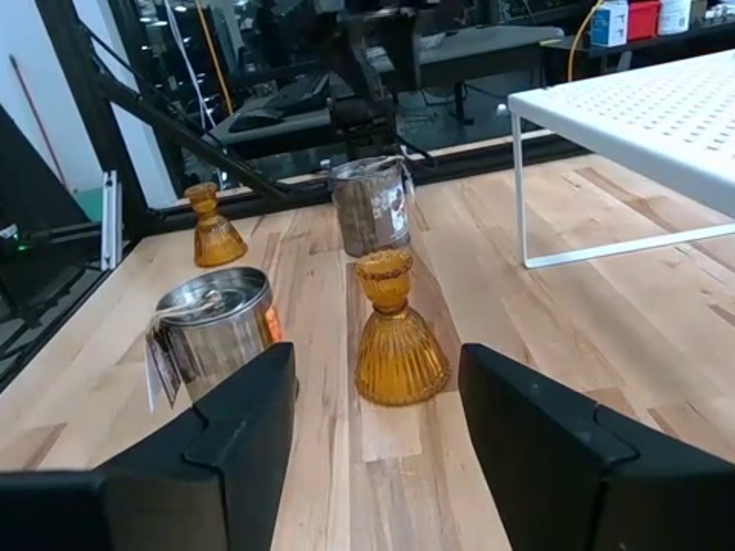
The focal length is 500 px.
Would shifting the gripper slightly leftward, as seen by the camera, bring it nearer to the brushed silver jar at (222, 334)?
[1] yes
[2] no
1
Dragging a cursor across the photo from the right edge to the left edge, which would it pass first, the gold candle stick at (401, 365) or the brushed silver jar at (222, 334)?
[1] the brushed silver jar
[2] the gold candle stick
2
